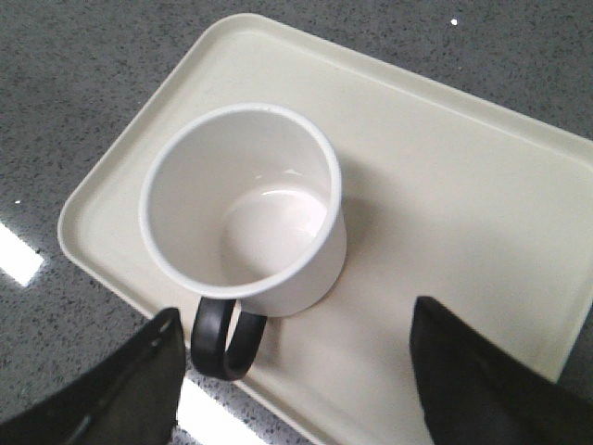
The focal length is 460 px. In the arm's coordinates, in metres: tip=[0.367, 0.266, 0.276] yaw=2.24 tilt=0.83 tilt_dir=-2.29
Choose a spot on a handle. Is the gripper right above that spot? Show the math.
Handle: pixel (219, 362)
Spot straight below the gripper: (359, 387)
Gap right in the image ≈ -0.054 m
Gap up in the image ≈ 0.007 m
Image right, in the arm's axes = (cos(yaw), sin(yaw)) = (cos(2.24), sin(2.24)) = (-0.620, 0.784)
Image up, in the arm's axes = (-sin(yaw), cos(yaw)) = (-0.784, -0.620)
Move = gap right × image right + gap up × image up = -0.054 × (-0.620, 0.784) + 0.007 × (-0.784, -0.620) = (0.028, -0.047) m
Target = tip + move = (0.367, 0.266) + (0.028, -0.047) = (0.395, 0.219) m
Distance to move = √(0.028² + (-0.047)²) = 0.055 m
Lined up (within 0.02 m)? 0.055 ≥ 0.02, so no
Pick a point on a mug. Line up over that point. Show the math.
Mug: pixel (242, 220)
Spot straight below the gripper: (359, 387)
Gap right in the image ≈ -0.067 m
Gap up in the image ≈ 0.104 m
Image right, in the arm's axes = (cos(yaw), sin(yaw)) = (cos(2.24), sin(2.24)) = (-0.620, 0.784)
Image up, in the arm's axes = (-sin(yaw), cos(yaw)) = (-0.784, -0.620)
Move = gap right × image right + gap up × image up = -0.067 × (-0.620, 0.784) + 0.104 × (-0.784, -0.620) = (-0.040, -0.117) m
Target = tip + move = (0.367, 0.266) + (-0.040, -0.117) = (0.327, 0.149) m
Distance to move = √((-0.040)² + (-0.117)²) = 0.124 m
Lined up already (within 0.02 m)? 0.124 ≥ 0.02, so no
